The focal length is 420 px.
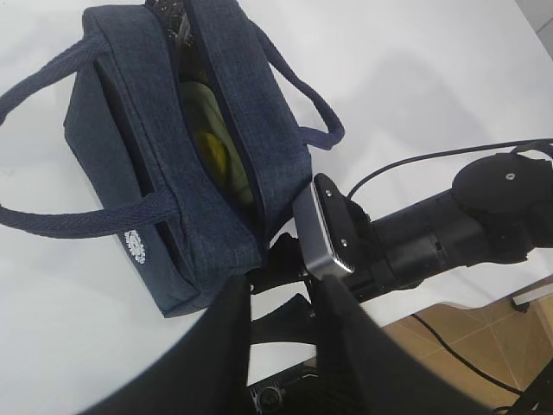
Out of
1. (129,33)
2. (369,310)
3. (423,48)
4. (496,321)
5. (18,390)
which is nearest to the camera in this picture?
(129,33)

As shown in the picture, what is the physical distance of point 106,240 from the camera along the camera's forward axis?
42.1cm

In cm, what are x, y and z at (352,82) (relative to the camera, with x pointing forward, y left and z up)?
(61.7, -11.1, 16.1)

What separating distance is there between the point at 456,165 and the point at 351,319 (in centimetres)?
58.6

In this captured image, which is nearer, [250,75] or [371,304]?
[250,75]

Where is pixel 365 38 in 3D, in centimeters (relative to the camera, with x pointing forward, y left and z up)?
(66.5, -14.0, 24.1)

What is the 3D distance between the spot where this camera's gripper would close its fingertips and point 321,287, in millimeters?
19

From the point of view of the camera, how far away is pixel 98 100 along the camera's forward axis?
0.996 feet

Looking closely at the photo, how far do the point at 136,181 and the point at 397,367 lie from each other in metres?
0.26

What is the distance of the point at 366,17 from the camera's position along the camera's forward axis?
0.69m

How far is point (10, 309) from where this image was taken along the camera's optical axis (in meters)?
0.37

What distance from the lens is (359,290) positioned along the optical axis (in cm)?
28.8

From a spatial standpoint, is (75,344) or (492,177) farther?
(75,344)

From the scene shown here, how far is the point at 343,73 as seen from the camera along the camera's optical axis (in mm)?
619

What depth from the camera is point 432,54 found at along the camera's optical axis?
0.70 metres

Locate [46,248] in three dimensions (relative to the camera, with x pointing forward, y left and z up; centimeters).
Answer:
(40.1, 21.5, -5.1)

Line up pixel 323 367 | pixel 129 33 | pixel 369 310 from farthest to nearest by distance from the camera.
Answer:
1. pixel 369 310
2. pixel 129 33
3. pixel 323 367

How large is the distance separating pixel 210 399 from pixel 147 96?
0.22 meters

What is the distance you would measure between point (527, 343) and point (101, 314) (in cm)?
143.2

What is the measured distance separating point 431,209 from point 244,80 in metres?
0.16

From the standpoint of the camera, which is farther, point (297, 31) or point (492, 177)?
point (297, 31)

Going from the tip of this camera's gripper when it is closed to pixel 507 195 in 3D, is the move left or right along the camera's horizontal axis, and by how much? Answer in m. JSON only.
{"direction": "right", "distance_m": 0.145}

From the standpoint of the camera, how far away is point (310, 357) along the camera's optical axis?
443mm

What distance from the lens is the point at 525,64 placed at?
0.78 m

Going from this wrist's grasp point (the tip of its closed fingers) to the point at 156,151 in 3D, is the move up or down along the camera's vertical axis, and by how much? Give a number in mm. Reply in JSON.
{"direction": "up", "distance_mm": 60}

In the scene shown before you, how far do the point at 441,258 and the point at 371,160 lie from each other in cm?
29.7

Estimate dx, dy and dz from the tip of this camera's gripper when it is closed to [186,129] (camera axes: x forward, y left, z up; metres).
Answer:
(0.145, 0.059, 0.075)
